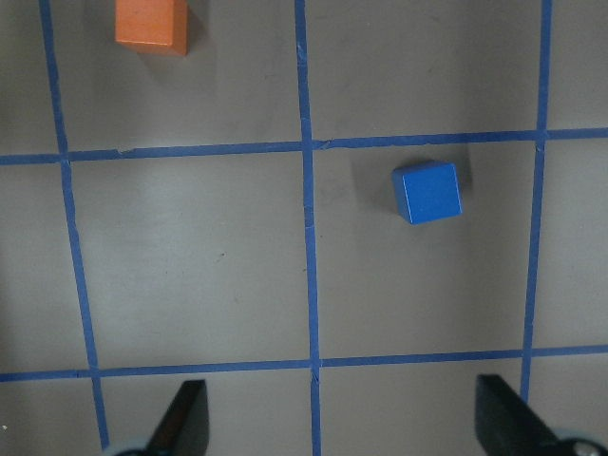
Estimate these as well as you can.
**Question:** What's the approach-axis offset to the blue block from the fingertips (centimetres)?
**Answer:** about 25.7 cm

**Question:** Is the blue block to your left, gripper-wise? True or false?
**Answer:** false

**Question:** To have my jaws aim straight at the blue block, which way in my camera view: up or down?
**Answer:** up

